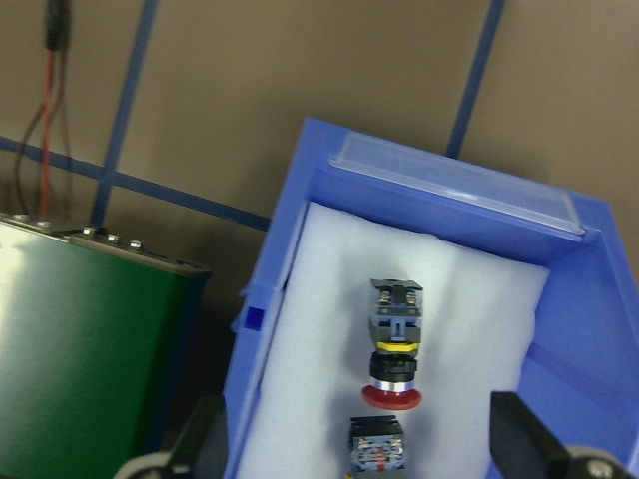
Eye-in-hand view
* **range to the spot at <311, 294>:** 0.333 m
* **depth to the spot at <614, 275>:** 0.270 m
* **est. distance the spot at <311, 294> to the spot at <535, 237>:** 0.155 m
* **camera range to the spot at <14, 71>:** 0.331 m
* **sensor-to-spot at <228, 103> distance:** 0.342 m
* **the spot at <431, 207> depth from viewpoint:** 0.298 m
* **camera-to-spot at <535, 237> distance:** 0.301 m
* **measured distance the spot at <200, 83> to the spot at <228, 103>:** 0.024 m
